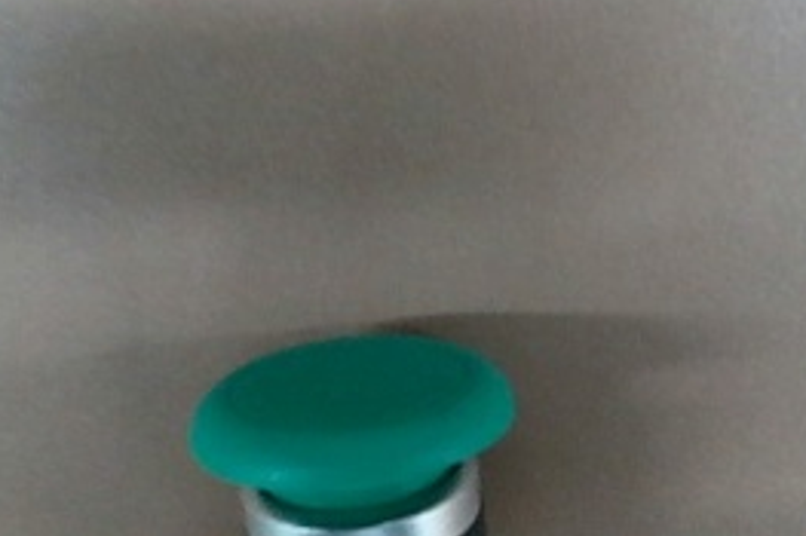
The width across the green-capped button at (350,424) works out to 4 cm.
